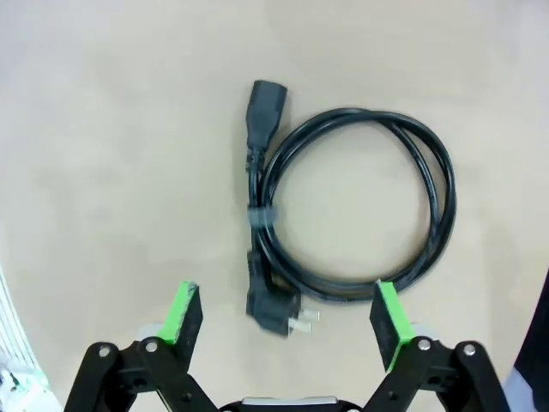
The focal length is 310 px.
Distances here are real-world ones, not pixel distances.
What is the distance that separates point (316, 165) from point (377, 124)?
2.09 inches

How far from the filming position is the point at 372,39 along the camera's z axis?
18.8 centimetres

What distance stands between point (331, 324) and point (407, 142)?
15.7 cm

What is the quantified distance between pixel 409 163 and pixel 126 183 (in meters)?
0.214

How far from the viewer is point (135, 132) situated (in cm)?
21.0

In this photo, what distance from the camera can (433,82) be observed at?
195 millimetres

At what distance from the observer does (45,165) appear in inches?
8.59

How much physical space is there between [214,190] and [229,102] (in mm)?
64

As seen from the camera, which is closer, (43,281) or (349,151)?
(349,151)

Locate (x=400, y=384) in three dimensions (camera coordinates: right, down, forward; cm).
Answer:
(3.6, 4.9, 7.5)

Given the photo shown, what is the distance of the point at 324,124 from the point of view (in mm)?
194

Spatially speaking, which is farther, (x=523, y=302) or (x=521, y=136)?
(x=523, y=302)

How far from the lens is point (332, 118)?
0.194 meters

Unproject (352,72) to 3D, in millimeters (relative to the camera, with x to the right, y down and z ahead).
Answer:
(54, -98, 196)

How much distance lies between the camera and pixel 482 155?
0.683 ft

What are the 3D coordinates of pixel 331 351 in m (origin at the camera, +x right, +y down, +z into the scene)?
(0.050, 0.122, 0.256)

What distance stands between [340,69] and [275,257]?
0.456 feet

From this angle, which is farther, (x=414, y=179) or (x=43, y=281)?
(x=43, y=281)

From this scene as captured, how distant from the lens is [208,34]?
190 mm

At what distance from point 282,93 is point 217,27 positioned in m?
0.071

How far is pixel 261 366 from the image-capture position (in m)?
0.262
